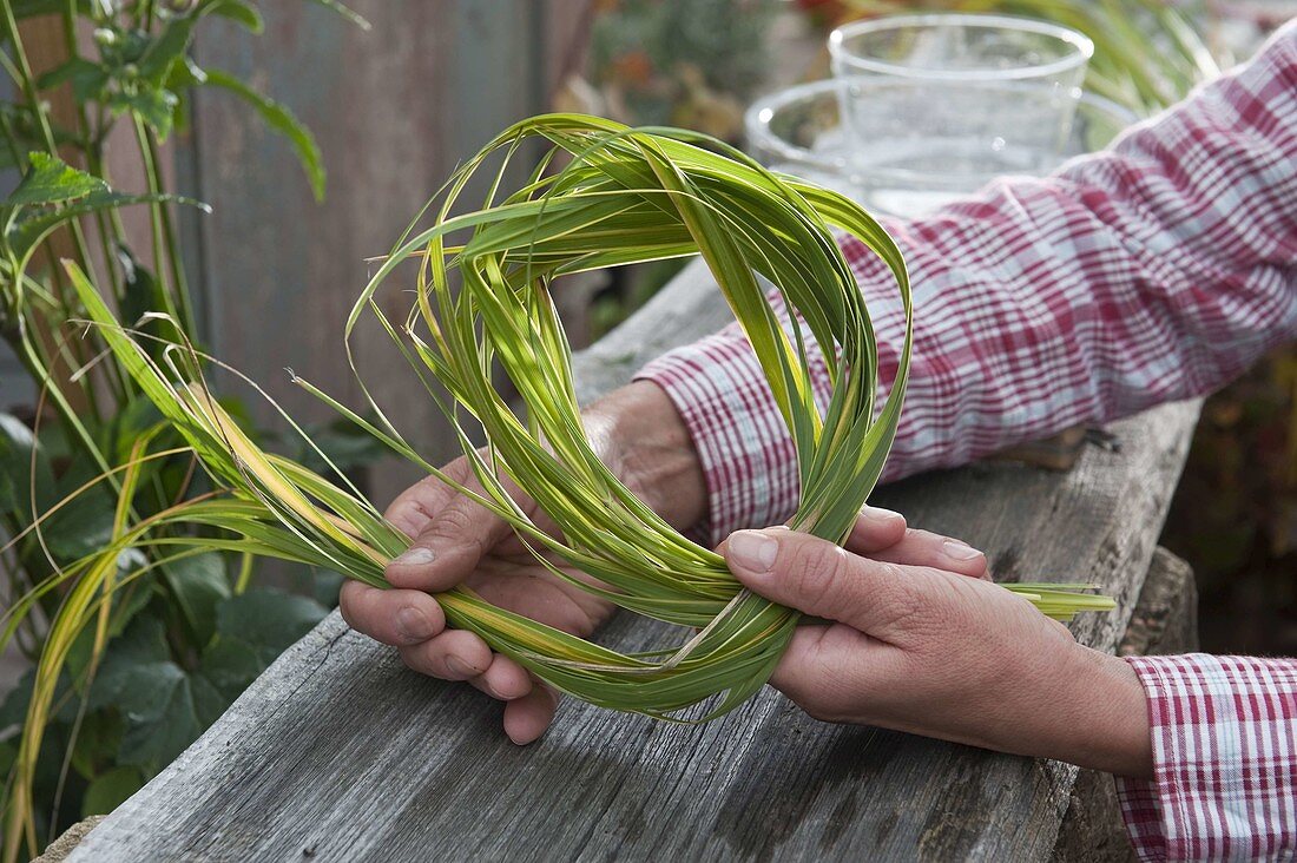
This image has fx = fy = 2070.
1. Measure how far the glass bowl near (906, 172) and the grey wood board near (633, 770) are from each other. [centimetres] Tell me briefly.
roughly 47.7 cm
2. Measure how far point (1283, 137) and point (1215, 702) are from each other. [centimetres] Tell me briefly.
roughly 32.3 cm
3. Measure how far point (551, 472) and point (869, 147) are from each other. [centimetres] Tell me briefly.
roughly 49.5 cm
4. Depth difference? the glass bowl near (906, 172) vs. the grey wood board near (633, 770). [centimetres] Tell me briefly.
Close to 37.8 cm.
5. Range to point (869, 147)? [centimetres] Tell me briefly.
Roughly 113.9 cm.
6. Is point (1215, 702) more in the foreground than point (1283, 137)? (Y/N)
Y.
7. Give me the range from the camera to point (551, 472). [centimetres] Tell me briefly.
Around 70.1 cm.
